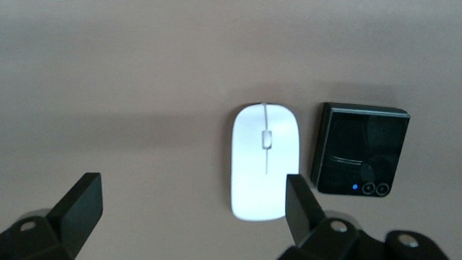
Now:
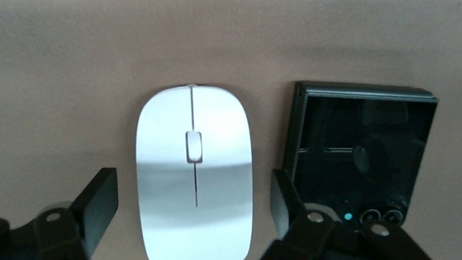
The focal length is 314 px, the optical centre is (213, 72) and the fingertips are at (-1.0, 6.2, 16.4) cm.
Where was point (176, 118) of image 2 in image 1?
[256, 122]
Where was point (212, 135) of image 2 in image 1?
[277, 133]
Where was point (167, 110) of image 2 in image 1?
[251, 117]
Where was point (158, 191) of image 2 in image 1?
[244, 164]
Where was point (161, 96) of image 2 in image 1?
[247, 109]
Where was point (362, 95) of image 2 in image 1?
[365, 112]
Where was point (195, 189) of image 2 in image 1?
[266, 164]
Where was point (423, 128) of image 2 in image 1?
[400, 134]
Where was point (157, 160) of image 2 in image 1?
[244, 146]
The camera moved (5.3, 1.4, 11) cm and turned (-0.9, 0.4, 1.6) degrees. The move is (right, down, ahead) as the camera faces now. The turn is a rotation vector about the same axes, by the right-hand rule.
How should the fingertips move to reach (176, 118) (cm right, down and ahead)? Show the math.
Same point in image 1: (256, 122)
Lens distortion: small
With the camera's turn undone = (256, 122) rotated by (0.9, -0.4, -1.6) degrees = (255, 116)
Parallax in x = 255 - 176 = 79 px
Pixels from centre = 255 - 213 = 42 px
Depth = (focal length · move right - pixels from centre · move ahead) / parallax = (314 · 5.3 - 42 · 11) / 79 = (1664.2 - 462) / 79 = 1202.2 / 79 = 15.2 cm
Right of the camera = (x - centre x) · depth / focal length = (176 - 213) · 15.2 / 314 = -1.8 cm
Down from the camera = (y - centre y) · depth / focal length = (118 - 72) · 15.2 / 314 = 2.2 cm
Offset = (right, down, depth) - fingertips = (-1.8, 2.2, 15.2) - (-1.0, 6.2, 16.4) = (-0.8, -4.0, -1.2) cm
Would the fingertips close on that exact spot? no
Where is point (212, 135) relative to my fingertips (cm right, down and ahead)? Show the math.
Same point in image 1: (277, 133)
Lens distortion: small
With the camera's turn undone = (277, 133) rotated by (0.9, -0.4, -1.6) degrees = (276, 126)
Parallax in x = 276 - 212 = 64 px
Pixels from centre = 276 - 213 = 63 px
Depth = (focal length · move right - pixels from centre · move ahead) / parallax = (314 · 5.3 - 63 · 11) / 64 = (1664.2 - 693) / 64 = 971.2 / 64 = 15.2 cm
Right of the camera = (x - centre x) · depth / focal length = (212 - 213) · 15.2 / 314 = 0.0 cm
Down from the camera = (y - centre y) · depth / focal length = (135 - 72) · 15.2 / 314 = 3.0 cm
Offset = (right, down, depth) - fingertips = (0.0, 3.0, 15.2) - (-1.0, 6.2, 16.4) = (1.0, -3.2, -1.2) cm
Would the fingertips close on that exact spot? no
